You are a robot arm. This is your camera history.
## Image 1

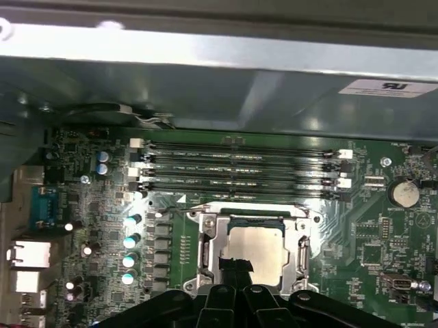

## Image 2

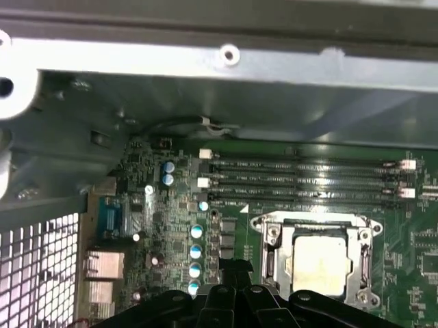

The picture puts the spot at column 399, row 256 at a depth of 212 mm.
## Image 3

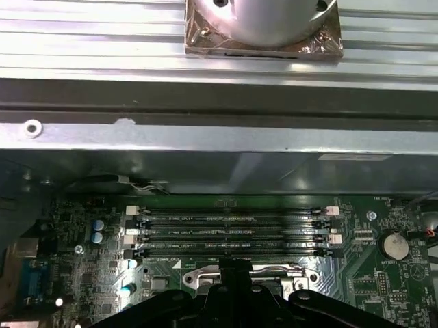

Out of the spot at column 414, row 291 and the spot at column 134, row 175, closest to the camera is the spot at column 134, row 175.
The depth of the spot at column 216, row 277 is 201 mm.
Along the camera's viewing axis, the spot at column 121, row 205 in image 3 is 214 mm out.
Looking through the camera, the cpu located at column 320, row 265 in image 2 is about 202 mm away.
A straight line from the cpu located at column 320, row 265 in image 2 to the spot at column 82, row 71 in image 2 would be 202 mm long.
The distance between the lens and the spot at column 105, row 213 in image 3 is 212 mm.
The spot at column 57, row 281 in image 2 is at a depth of 149 mm.
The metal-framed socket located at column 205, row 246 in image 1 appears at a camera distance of 204 mm.
